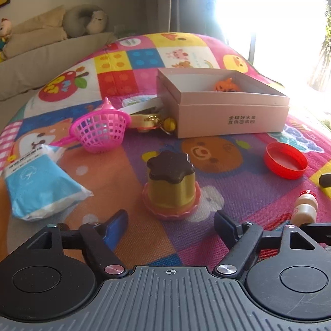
[request] I wonder if the toy pudding cup located at (171, 186) is further away from the camera than point (299, 177). Answer in JSON.
[reply] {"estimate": false}
[request] How much is the distance from the toy pudding cup located at (171, 186) to point (63, 194)? In cm, please. Answer in JSON.
[reply] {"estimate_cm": 9.5}
[request] Is point (170, 133) out past 22 cm from the camera? Answer in JSON.
[reply] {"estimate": true}
[request] Estimate the distance between the camera and point (305, 209). In cm, please. Answer in JSON.
[reply] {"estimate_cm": 13.7}
[request] From the camera's viewpoint, is point (206, 121) closer in than point (33, 61)? Answer in JSON.
[reply] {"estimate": true}
